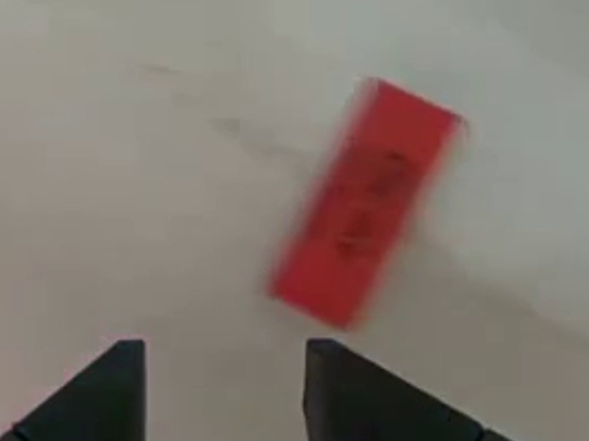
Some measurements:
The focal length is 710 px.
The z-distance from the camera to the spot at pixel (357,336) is 15.8 centimeters.
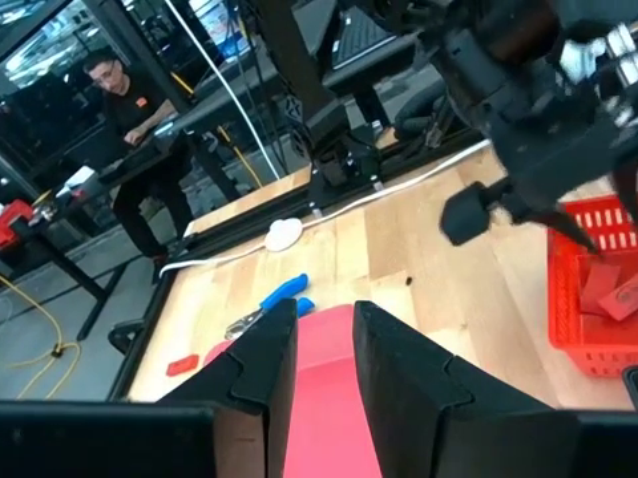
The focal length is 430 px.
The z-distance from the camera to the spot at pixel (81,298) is 332.8 centimeters.
